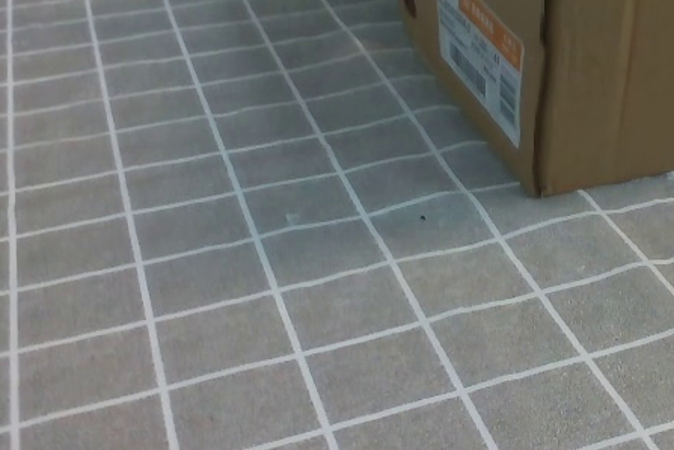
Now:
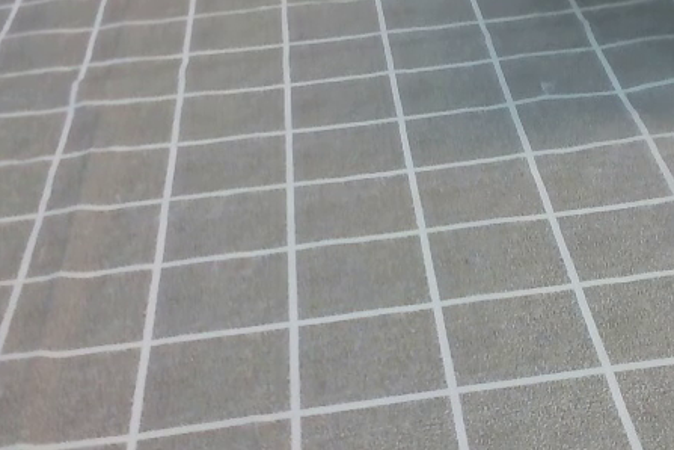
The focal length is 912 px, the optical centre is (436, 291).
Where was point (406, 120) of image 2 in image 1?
[145, 265]
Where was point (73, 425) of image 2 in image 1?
out of view
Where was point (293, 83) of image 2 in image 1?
[19, 235]
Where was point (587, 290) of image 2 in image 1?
[337, 434]
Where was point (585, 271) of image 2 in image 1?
[335, 412]
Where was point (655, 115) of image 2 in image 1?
[398, 238]
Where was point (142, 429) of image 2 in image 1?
out of view
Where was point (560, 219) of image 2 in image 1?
[308, 358]
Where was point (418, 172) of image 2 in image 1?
[158, 322]
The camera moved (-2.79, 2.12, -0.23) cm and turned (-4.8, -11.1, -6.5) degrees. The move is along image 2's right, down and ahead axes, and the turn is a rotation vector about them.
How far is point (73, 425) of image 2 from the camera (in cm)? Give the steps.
Match in image 1: out of view, so can't triangulate
Depth by eye ≈ 27.6 cm
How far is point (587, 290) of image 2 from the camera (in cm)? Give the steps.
Match in image 1: (337, 434)
Lens distortion: small
With the camera's turn undone = (337, 434) rotated by (4.8, 11.1, 6.5) degrees = (503, 354)
Parallax in x = 503 − 587 = -84 px
Pixels from centre = 503 − 436 = 67 px
Depth = (focal length × move right − pixels from centre × move ahead) ÷ parallax = (912 × (-2.79) − 67 × (-0.23)) ÷ (-84) = (-2544.48 − (-15.41)) ÷ (-84) = -2529.07 ÷ (-84) = 30.1 cm
